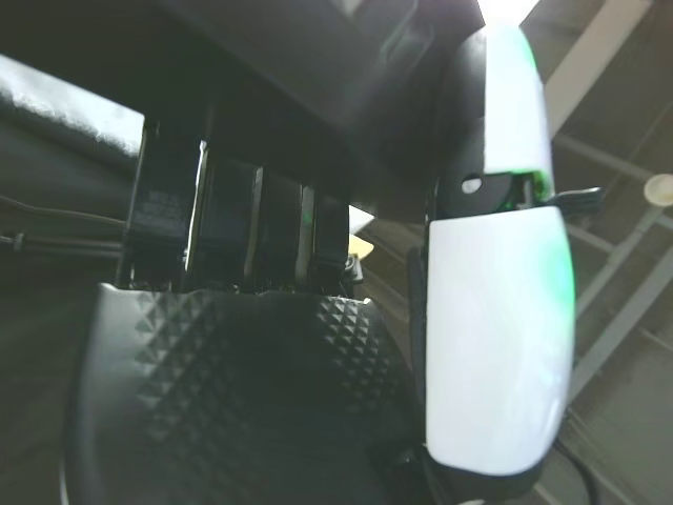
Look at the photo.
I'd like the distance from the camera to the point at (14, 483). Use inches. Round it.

14 inches

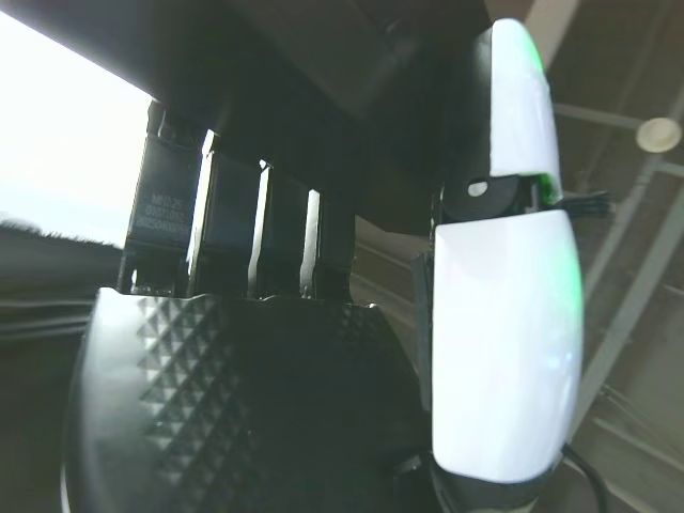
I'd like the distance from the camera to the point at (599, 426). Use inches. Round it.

87 inches

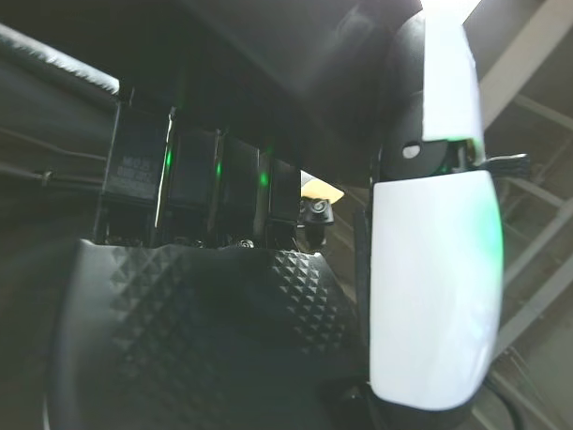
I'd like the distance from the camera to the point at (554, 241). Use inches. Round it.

77 inches

